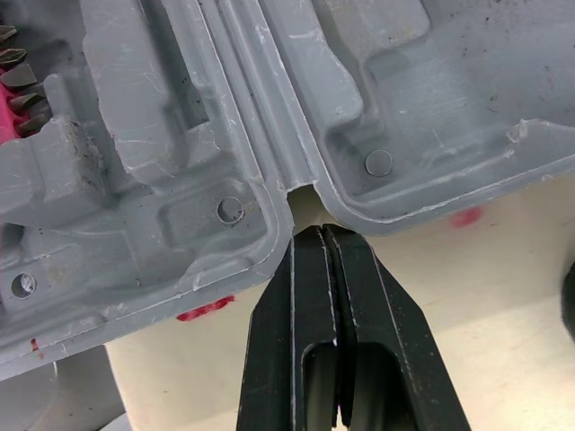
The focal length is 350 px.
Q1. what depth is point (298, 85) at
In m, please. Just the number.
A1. 0.095

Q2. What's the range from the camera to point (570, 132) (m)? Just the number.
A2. 0.084

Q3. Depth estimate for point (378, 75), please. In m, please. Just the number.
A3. 0.112

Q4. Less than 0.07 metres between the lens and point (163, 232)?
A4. Nope.

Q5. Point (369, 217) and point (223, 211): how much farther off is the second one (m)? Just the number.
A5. 0.028

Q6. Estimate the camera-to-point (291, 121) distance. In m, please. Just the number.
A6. 0.093

